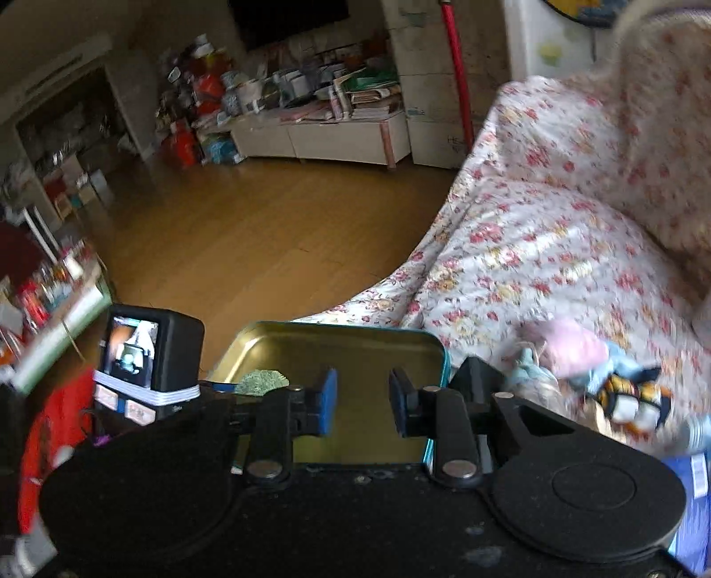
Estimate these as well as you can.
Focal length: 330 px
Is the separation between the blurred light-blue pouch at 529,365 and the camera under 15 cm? nope
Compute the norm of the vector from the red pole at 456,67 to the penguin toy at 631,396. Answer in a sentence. That's roughly 95.3 cm.
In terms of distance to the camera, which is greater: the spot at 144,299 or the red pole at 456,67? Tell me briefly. Farther: the spot at 144,299
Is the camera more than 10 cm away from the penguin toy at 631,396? yep
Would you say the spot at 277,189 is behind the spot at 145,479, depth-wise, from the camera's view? yep
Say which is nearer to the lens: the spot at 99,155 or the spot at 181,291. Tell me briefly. Looks like the spot at 181,291.
